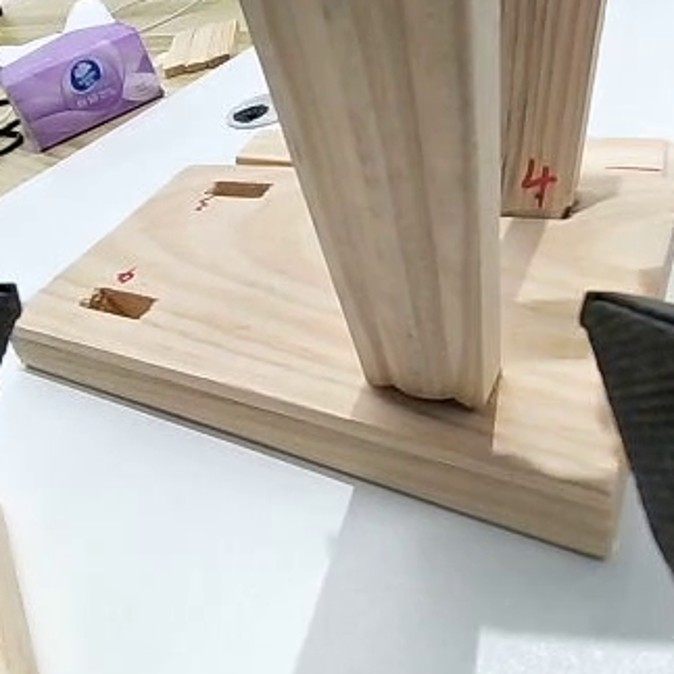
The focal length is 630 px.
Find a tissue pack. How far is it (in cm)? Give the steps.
Pixel: (92, 74)
Endpoints: (16, 110), (144, 50)
Apparent size = √((144 − 16)² + (110 − 50)²) = 141 px
True size ≈ 11.9 cm
Distance from the camera = focal length × true size / apparent size = 630 × 11.9 / 141 = 53.2 cm
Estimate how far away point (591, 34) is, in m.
0.19
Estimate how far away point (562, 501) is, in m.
0.14
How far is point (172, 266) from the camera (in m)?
0.26
